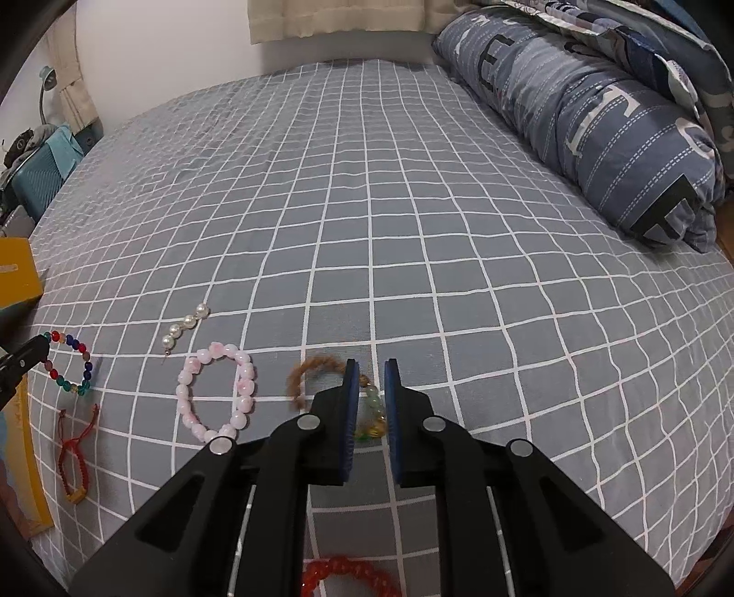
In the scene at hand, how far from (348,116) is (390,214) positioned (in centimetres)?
37.1

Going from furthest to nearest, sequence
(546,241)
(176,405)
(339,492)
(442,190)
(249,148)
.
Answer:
(249,148) > (442,190) > (546,241) > (176,405) > (339,492)

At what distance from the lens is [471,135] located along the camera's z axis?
0.459 metres

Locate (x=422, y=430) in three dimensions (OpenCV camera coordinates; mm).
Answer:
(13, 35, 70)

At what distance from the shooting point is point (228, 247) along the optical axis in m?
0.266

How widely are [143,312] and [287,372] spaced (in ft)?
0.582

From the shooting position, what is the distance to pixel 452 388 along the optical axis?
0.177 metres

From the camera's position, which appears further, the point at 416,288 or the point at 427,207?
the point at 427,207

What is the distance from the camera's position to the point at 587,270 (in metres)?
0.229

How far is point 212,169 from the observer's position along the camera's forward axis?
391mm

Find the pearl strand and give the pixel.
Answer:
(186,323)

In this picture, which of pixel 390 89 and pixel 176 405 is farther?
pixel 390 89

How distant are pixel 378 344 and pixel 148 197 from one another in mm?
486

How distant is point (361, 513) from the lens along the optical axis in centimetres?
13.1

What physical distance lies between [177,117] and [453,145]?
829 millimetres

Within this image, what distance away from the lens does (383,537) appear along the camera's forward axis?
0.122m

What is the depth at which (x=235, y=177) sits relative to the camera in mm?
370

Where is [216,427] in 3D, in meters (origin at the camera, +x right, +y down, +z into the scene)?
(-0.108, 0.087, 0.157)
